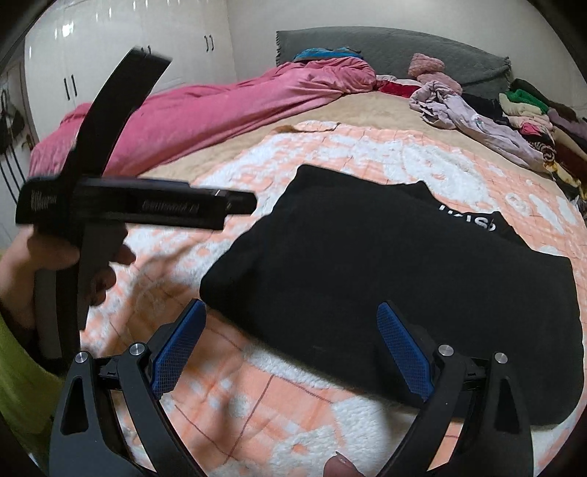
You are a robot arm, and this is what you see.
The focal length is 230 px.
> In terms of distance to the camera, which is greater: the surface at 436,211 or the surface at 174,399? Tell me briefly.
Probably the surface at 436,211.
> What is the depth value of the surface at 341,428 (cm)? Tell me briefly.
Maybe 10.6 centimetres.
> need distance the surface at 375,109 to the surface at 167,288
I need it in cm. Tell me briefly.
That's roughly 93.6 centimetres.
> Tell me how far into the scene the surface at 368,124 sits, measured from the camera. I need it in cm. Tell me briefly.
It's 58.8 centimetres away.
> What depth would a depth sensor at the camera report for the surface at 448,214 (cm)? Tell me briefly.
Depth: 21.7 centimetres.
